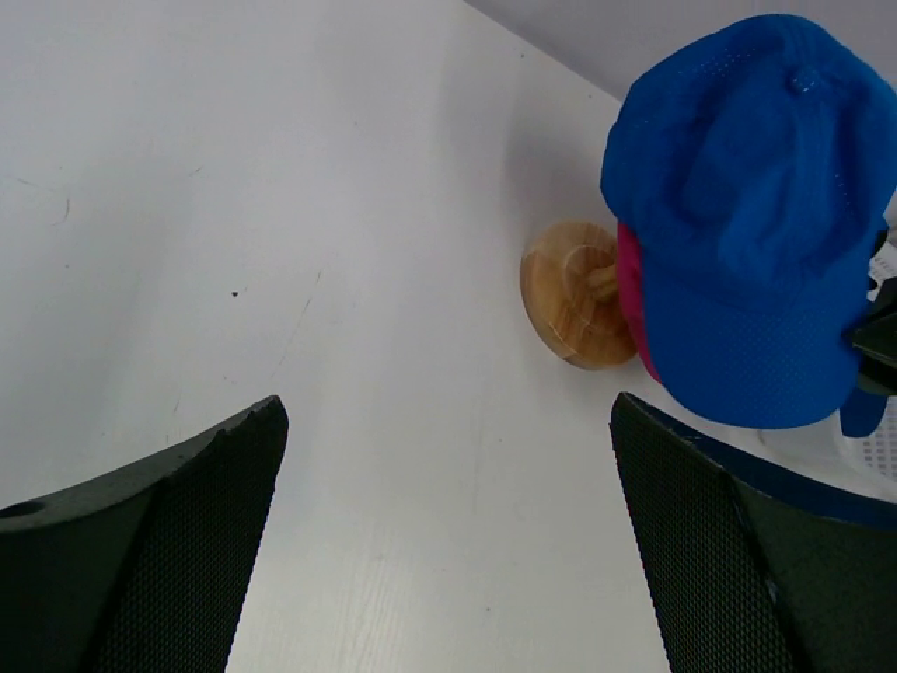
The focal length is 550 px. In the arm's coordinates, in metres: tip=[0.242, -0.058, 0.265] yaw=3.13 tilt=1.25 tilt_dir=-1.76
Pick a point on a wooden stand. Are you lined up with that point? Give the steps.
Wooden stand: at (575, 295)
Where the gripper would land, going straight down: (268, 478)
Gap right in the image ~ 0.261 m
Gap up in the image ~ 0.178 m
Image right, in the arm's axes = (cos(yaw), sin(yaw)) = (cos(3.13), sin(3.13)) = (-1.000, 0.012)
Image up, in the arm's axes = (-sin(yaw), cos(yaw)) = (-0.012, -1.000)
Move = gap right * image right + gap up * image up = 0.261 * (-1.000, 0.012) + 0.178 * (-0.012, -1.000) = (-0.263, -0.175) m
Target = tip + move = (0.242, -0.058) + (-0.263, -0.175) = (-0.021, -0.233) m
Distance to move = sqrt((-0.263)**2 + (-0.175)**2) = 0.316 m
Lined up (within 0.02 m)? 0.316 >= 0.02, so no
